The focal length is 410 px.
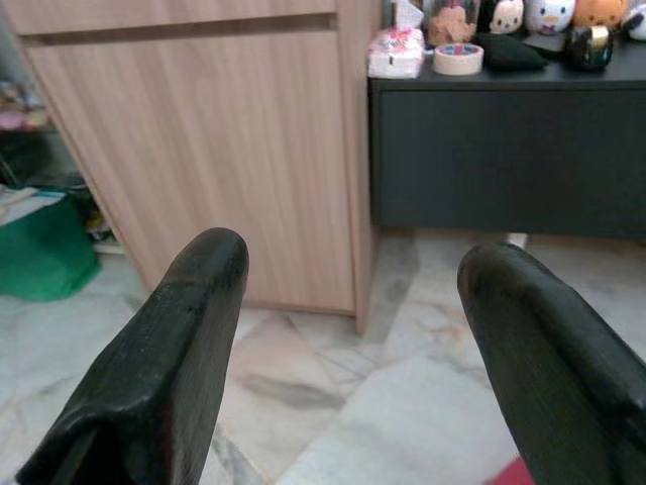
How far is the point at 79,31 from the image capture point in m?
0.65

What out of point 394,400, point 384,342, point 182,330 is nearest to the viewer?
point 182,330

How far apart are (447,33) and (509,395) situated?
96.0cm

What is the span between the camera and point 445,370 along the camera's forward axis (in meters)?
0.93

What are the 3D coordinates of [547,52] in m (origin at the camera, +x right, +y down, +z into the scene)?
(0.439, -0.383, 0.807)

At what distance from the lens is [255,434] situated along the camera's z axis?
0.85m

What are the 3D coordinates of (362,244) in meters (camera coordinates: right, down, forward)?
(0.077, 0.000, 0.877)

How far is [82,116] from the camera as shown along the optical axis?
757 millimetres

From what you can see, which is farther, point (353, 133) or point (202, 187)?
point (202, 187)

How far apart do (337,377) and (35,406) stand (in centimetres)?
70.4

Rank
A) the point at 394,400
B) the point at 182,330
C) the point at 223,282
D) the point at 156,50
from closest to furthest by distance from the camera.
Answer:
the point at 182,330 → the point at 223,282 → the point at 156,50 → the point at 394,400

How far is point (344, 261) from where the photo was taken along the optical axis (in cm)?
86.6

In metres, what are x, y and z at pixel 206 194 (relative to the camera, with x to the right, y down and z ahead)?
(-0.242, -0.100, 0.821)

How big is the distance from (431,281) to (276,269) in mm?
471

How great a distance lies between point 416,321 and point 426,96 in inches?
21.68

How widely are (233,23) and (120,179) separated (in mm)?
424

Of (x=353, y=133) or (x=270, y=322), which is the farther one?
(x=270, y=322)

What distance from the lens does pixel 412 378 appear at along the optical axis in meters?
0.92

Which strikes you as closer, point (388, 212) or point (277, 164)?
point (277, 164)

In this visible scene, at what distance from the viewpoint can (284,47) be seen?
60.2 centimetres

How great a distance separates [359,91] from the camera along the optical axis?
0.72 meters

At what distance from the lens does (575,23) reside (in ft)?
3.04

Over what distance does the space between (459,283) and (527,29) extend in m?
1.08
